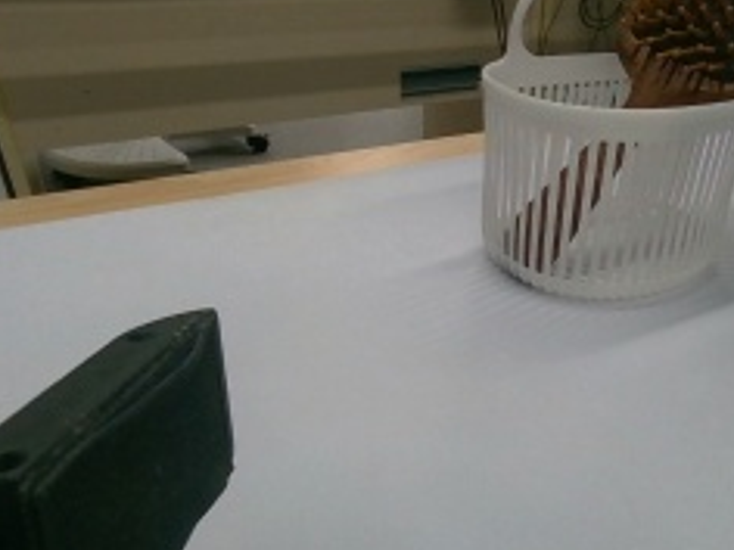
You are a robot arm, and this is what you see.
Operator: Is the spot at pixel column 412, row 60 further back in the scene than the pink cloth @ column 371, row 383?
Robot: The camera can't see the pink cloth from here.
Operator: What's the distance from my viewpoint to the basket @ column 614, row 175, in centimetres?
Robot: 26.5 cm from the camera.
